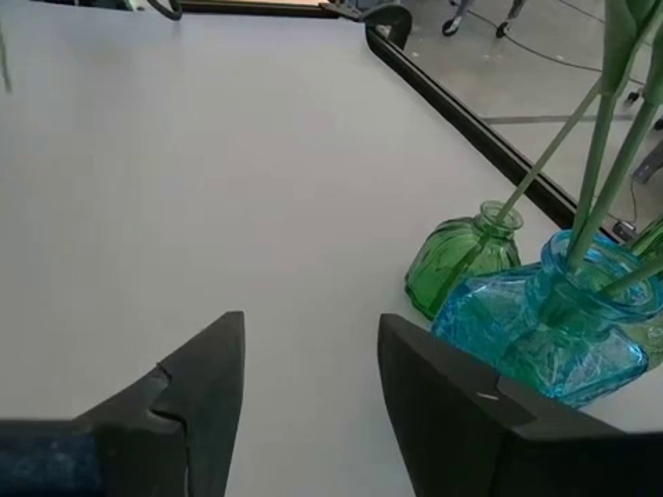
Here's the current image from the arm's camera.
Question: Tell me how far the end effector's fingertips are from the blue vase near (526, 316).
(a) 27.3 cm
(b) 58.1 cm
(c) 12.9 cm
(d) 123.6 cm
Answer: (c) 12.9 cm

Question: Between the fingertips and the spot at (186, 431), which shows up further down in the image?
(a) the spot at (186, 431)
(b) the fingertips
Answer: (a) the spot at (186, 431)

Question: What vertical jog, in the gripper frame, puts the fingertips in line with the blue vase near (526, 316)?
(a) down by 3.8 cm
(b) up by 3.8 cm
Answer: (a) down by 3.8 cm

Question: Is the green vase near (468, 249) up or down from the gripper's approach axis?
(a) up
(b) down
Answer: (b) down

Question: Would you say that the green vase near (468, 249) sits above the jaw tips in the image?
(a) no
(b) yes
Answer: (b) yes

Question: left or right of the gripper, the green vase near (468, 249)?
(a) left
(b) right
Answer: (b) right

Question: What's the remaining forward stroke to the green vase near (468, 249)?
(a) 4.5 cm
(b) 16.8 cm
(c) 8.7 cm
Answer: (b) 16.8 cm

